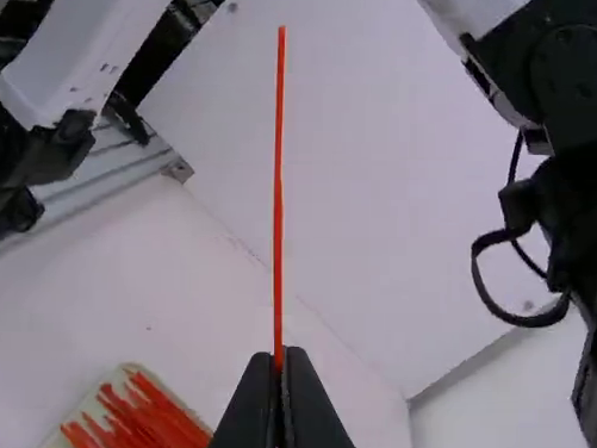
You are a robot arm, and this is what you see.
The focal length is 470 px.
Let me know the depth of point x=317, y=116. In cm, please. Depth: 80.0 cm.
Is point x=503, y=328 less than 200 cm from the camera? yes
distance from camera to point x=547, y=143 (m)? The depth is 0.244 m.
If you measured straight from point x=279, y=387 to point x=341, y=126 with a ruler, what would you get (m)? Estimated: 0.744 m.
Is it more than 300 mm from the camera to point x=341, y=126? yes
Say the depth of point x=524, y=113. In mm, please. 227 mm, roughly.
